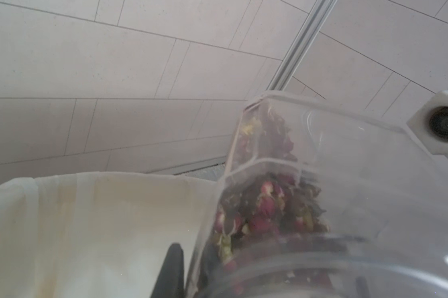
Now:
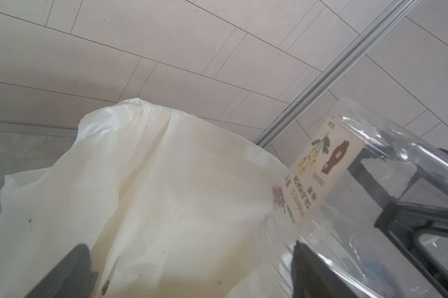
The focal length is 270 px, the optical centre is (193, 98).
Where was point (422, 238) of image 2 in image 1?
moved
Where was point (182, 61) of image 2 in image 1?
[125, 90]
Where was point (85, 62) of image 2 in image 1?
[7, 124]
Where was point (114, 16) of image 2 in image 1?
[24, 64]
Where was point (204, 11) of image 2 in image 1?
[134, 31]
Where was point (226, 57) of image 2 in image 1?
[174, 73]
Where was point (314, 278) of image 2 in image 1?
on the gripper
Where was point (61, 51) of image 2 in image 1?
out of view
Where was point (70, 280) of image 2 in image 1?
on the gripper
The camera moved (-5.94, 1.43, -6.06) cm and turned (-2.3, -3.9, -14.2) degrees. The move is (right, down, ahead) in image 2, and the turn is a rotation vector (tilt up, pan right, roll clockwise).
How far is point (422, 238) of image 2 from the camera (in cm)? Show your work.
Match in image 1: it moved, so can't triangulate
Estimated depth ≈ 16.7 cm
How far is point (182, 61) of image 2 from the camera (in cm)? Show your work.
Match in image 1: (125, 90)
Lens distortion: small
Without the rotation = (125, 90) rotated by (2.3, 3.9, 14.2) degrees = (149, 65)
Shift in x = 149 − 182 = -33 px
Pixels from centre = 149 − 193 = -44 px
Depth = (focal length × move right − pixels from centre × move ahead) / shift = (270 × (-5.94) − (-44) × (-6.06)) / (-33) = (-1603.8 − 266.64) / (-33) = -1870.44 / (-33) = 56.7 cm
